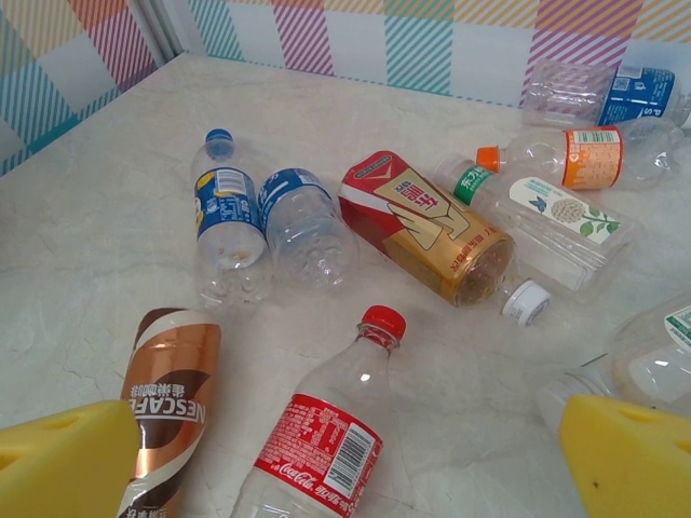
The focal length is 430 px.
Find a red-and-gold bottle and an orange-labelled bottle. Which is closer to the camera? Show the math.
Red-and-gold bottle: at (427, 221), depth ≈ 30.8 cm
Orange-labelled bottle: at (588, 157), depth ≈ 34.5 cm
Comparison: 30.8 < 34.5
Closer to the camera: red-and-gold bottle
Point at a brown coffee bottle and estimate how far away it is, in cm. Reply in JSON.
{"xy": [167, 394], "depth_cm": 26.1}
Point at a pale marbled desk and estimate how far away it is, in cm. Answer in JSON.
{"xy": [97, 216], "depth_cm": 47.2}
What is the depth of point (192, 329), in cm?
28.7
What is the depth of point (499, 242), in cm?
29.1
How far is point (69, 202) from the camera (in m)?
0.50
